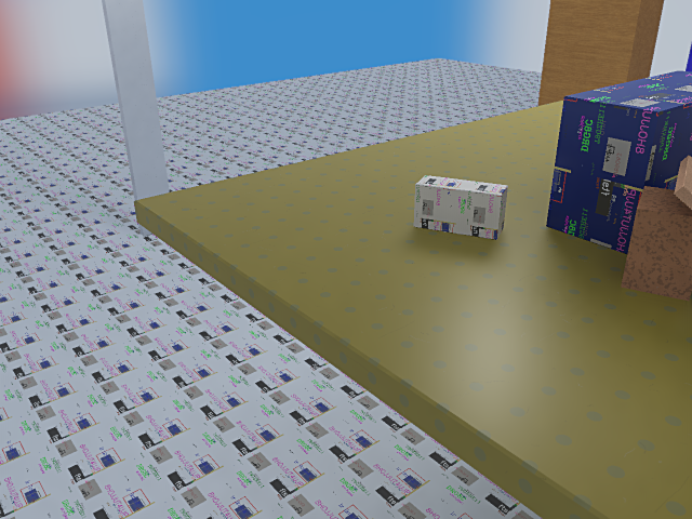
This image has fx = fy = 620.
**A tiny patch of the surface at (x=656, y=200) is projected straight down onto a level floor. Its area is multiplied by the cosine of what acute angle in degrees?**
0

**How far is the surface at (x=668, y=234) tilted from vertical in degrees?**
0

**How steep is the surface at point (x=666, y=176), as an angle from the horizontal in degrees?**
90

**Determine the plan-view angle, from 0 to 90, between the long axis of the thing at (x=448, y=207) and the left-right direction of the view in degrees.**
24

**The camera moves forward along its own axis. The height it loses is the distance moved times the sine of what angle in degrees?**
26

